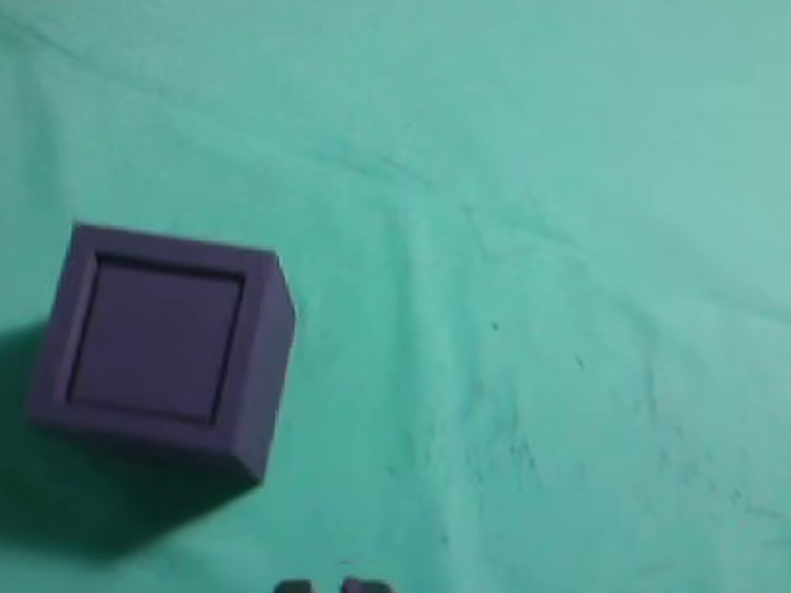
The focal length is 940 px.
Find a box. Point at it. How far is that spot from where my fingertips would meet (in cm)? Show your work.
Where the fingertips would meet: at (322, 573), depth ≈ 12.1 cm
Box: at (258, 382), depth ≈ 37.4 cm
Ahead = object depth − fingertip depth = 37.4 − 12.1 = 25.3 cm
Right of the fingertips ≈ -2.8 cm
Down from the fingertips ≈ -2.3 cm
Total distance = √(ahead² + right² + down²) = √(25.3² + (-2.8)² + (-2.3)²) = 25.6 cm
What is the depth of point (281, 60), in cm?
47.8
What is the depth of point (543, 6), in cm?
47.4
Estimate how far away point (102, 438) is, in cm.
36.7
